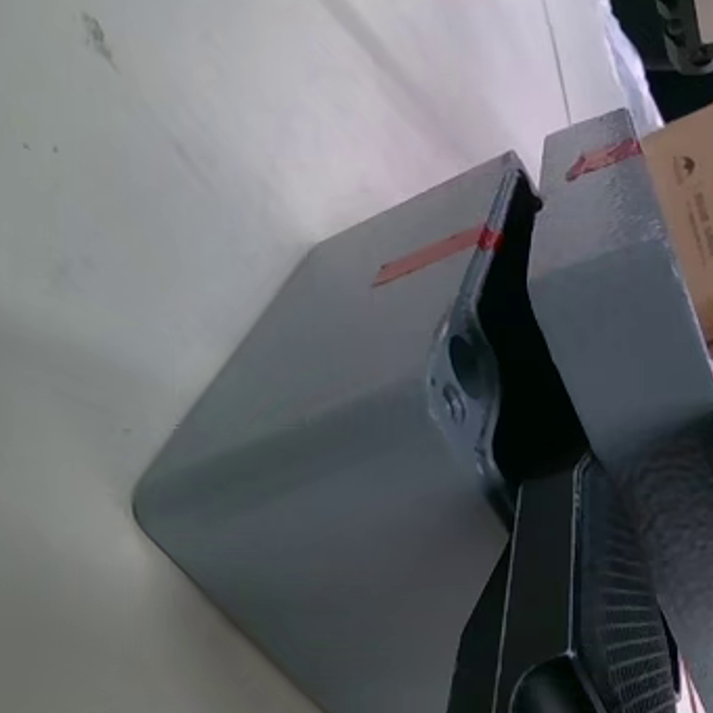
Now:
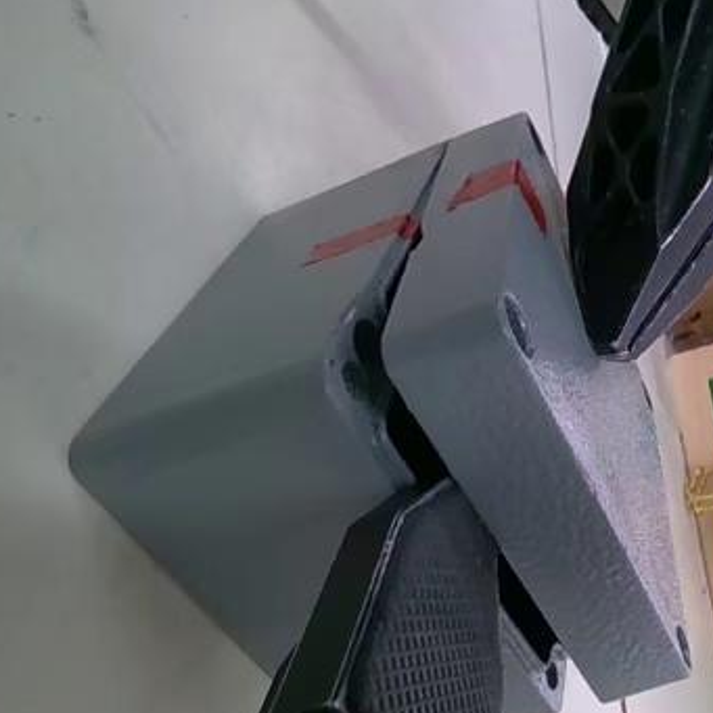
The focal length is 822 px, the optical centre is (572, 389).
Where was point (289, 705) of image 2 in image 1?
on the gripper
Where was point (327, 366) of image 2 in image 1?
moved
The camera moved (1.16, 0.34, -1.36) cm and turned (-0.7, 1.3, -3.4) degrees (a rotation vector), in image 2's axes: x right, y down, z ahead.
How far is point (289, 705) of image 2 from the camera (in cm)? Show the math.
Same point in image 1: it moves with the camera, so can't triangulate
Depth by eye ≈ 6.4 cm
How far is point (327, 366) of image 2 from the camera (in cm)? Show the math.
Same point in image 1: it moved, so can't triangulate
Depth by eye ≈ 8.9 cm
